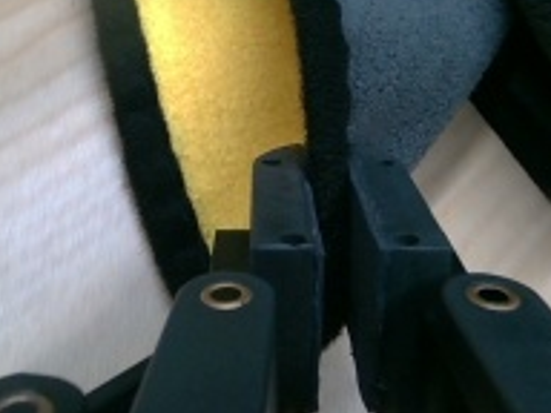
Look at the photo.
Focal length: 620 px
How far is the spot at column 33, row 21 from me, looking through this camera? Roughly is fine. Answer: 14 centimetres
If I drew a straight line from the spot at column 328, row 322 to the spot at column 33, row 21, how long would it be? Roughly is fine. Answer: 9 centimetres
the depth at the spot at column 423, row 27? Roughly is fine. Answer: 11 centimetres
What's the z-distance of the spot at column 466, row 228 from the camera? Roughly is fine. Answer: 14 centimetres
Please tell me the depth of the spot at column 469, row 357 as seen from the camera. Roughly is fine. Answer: 6 centimetres
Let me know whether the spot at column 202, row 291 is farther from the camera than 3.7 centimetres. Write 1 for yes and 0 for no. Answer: 1
